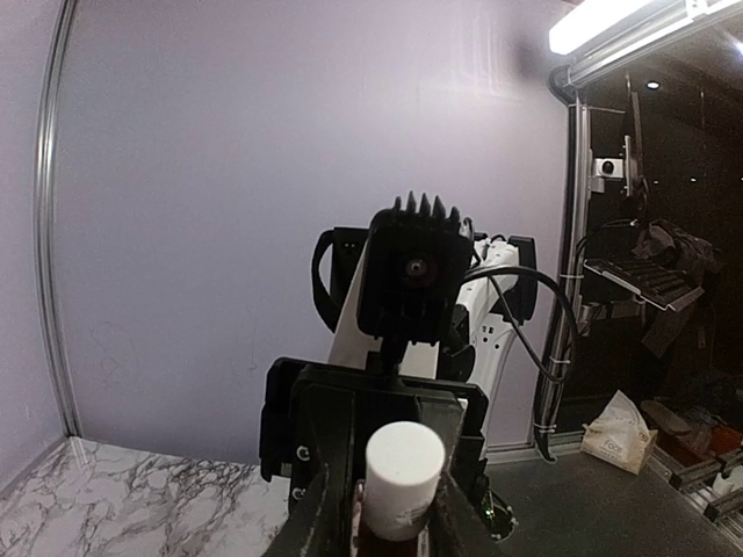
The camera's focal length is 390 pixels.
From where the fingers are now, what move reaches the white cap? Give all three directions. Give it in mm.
The fingertips need to go 5 mm to the right, 26 mm up and 9 mm back.
